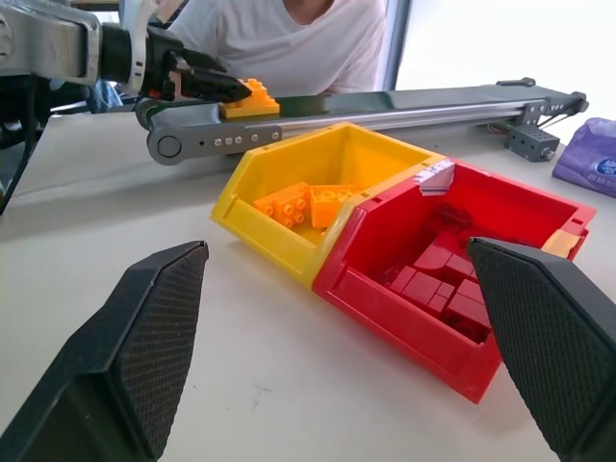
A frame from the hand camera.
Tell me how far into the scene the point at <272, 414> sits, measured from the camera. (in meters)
About 0.208 m.
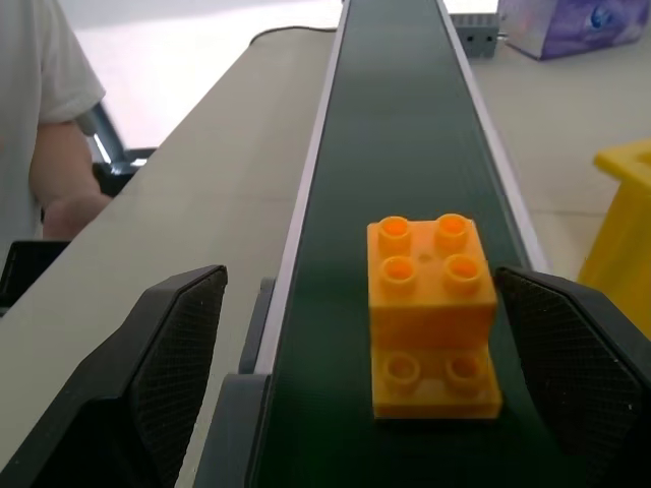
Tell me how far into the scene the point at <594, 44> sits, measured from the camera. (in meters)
About 0.415 m.
